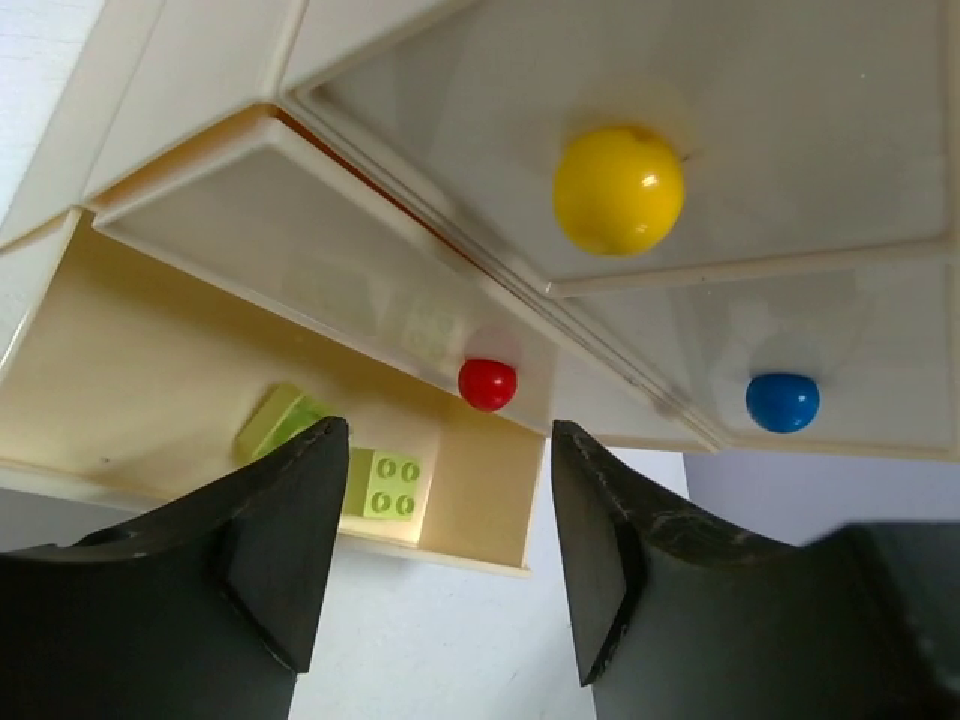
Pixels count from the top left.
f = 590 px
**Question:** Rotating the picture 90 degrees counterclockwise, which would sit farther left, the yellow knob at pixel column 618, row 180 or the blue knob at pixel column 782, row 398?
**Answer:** the yellow knob

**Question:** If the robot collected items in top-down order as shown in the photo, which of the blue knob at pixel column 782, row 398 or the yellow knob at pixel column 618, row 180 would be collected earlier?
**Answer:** the yellow knob

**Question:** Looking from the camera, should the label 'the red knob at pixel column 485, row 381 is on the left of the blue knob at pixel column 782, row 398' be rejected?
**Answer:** no

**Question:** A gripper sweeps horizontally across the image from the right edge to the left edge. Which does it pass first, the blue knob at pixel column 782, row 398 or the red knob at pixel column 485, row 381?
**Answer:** the blue knob

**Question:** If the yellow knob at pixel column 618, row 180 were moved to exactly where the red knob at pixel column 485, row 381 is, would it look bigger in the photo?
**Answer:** no

